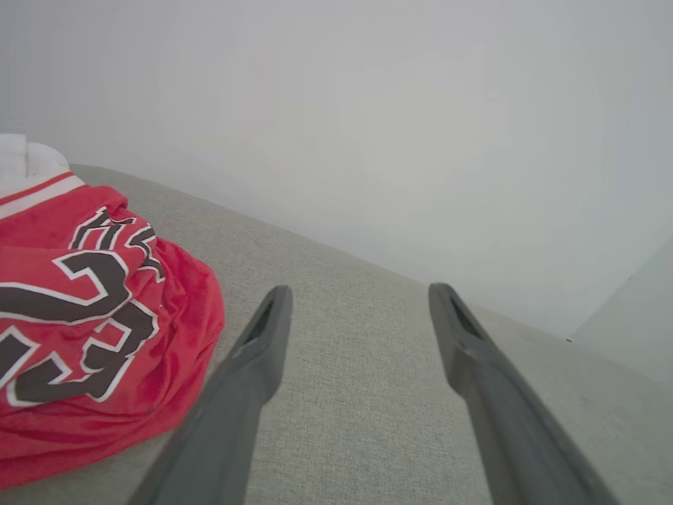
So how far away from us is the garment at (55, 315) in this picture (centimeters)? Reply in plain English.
Looks like 16.5 cm.
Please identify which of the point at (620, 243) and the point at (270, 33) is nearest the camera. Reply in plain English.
I'd say the point at (270, 33).
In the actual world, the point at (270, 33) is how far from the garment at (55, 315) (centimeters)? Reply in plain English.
45.9 cm
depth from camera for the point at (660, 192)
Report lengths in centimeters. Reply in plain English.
Its depth is about 60.3 cm.
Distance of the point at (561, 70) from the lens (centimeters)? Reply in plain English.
Roughly 50.0 cm from the viewpoint.
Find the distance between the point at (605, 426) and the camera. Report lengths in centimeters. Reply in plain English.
It's 36.0 cm away.
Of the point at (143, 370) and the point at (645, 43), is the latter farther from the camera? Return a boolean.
true
